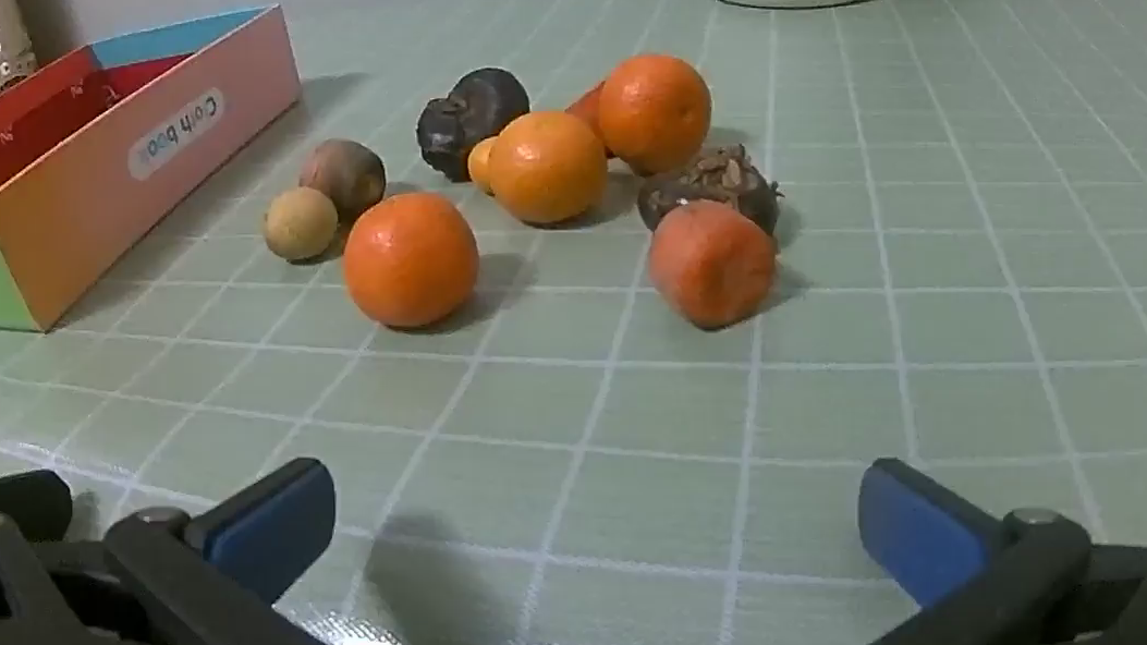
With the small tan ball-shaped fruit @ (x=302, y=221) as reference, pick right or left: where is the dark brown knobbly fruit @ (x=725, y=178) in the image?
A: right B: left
A
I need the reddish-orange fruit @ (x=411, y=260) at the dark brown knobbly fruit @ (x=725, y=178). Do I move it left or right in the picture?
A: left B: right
B
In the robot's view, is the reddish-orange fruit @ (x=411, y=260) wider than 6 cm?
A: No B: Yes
A
